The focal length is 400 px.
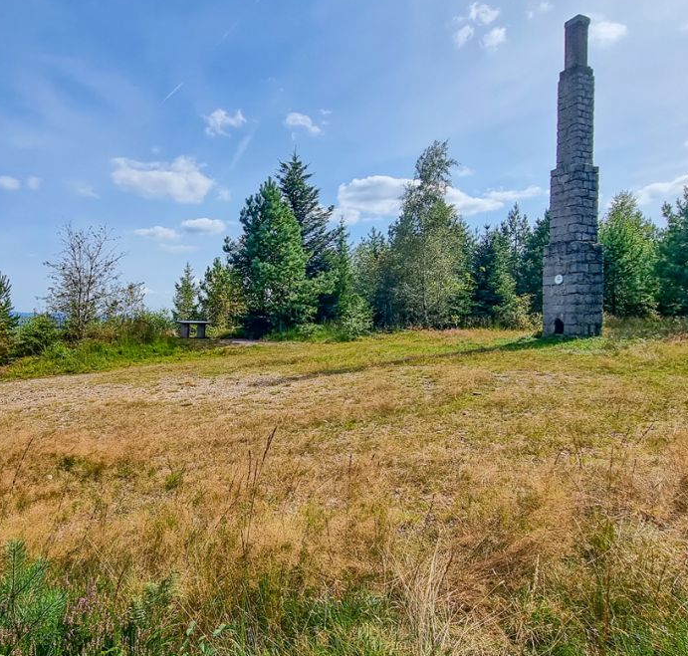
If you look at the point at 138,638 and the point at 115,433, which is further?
the point at 115,433

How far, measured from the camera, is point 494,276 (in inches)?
887

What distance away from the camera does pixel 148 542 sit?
2.17m

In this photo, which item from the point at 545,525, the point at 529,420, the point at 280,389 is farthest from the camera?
the point at 280,389

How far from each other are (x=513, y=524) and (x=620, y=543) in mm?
487

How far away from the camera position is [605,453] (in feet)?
10.5

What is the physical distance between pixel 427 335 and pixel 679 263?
11.7m

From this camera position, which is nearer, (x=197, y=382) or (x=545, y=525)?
(x=545, y=525)

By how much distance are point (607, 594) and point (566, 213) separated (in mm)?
11312

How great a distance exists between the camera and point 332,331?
55.2 feet

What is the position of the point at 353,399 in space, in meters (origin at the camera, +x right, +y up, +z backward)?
(0.14, -1.00, -5.59)

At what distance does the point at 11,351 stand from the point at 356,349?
30.0 feet

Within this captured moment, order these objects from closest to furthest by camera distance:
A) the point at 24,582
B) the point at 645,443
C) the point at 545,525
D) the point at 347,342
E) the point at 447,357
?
1. the point at 24,582
2. the point at 545,525
3. the point at 645,443
4. the point at 447,357
5. the point at 347,342

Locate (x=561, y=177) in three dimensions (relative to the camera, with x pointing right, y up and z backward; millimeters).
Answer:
(5923, 4104, -10909)

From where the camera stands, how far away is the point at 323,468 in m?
3.32

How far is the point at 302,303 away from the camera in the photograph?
56.1ft

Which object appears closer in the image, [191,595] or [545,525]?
[191,595]

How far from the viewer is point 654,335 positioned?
32.5 feet

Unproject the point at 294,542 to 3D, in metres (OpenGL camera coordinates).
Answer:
(-0.26, -1.11, -2.09)

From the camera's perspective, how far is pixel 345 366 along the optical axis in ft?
28.3

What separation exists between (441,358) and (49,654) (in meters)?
8.38

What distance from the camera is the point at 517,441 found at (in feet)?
12.0

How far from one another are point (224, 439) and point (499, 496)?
271cm
